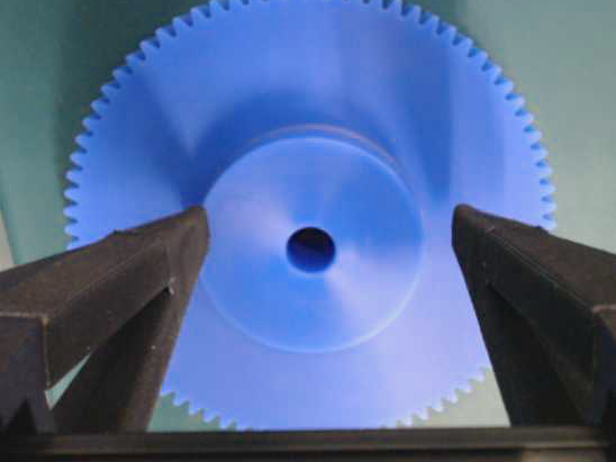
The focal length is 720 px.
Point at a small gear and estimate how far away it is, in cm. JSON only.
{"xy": [309, 248], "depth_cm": 17.9}
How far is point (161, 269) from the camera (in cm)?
13.7
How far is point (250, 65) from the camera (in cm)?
16.5
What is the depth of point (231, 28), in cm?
16.4
